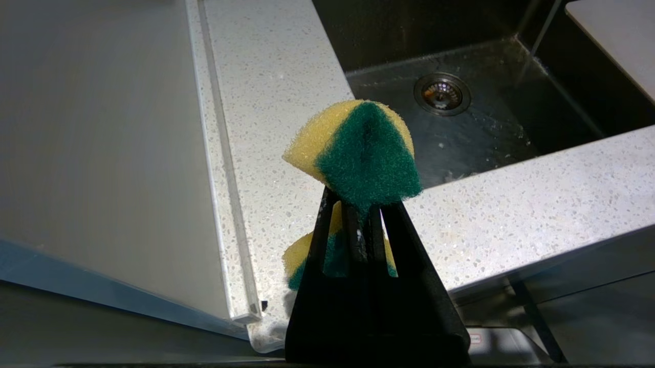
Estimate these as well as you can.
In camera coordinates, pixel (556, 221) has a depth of 0.315 metres.
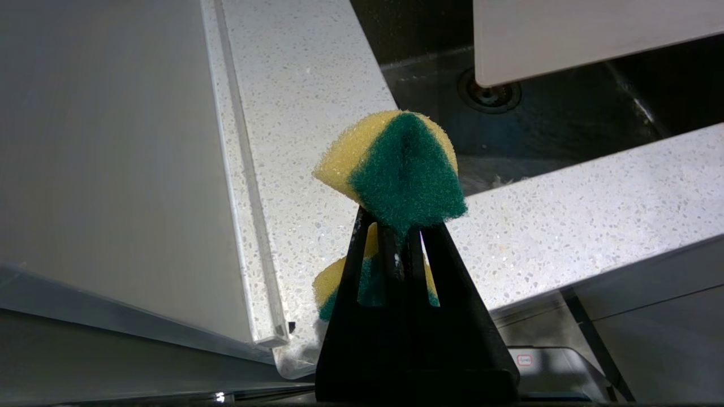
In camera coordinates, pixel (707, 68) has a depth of 0.551 metres.
